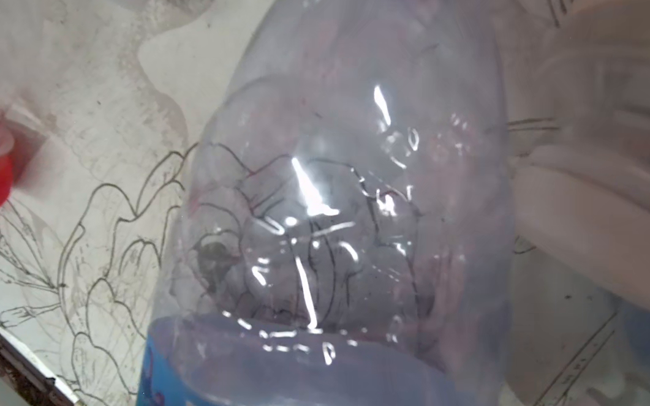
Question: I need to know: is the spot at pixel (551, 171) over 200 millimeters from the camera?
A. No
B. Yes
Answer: A

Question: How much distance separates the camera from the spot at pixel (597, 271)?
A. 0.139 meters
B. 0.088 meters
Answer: B

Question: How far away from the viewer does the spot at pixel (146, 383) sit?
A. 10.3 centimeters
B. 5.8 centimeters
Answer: A

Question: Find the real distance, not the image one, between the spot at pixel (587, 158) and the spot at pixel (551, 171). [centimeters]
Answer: 0.7 centimeters

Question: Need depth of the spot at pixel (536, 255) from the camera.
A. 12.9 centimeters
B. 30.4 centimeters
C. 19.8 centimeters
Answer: A

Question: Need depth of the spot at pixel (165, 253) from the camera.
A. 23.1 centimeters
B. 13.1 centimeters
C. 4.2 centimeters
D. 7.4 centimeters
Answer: B

